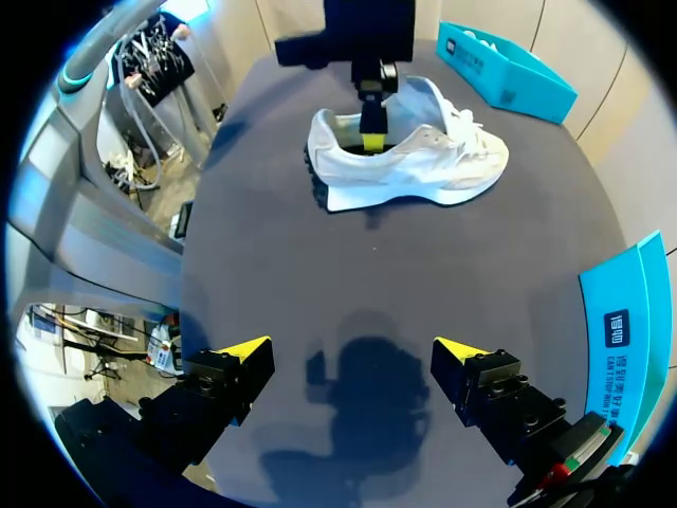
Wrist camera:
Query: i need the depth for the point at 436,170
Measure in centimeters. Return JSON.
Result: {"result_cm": 23.3}
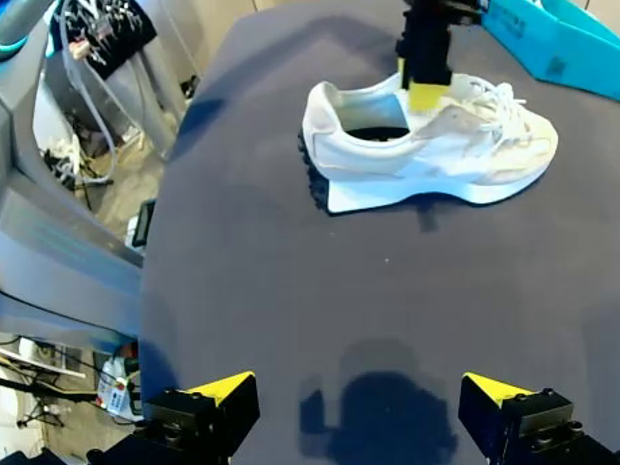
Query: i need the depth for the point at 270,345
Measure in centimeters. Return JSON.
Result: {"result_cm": 25.0}
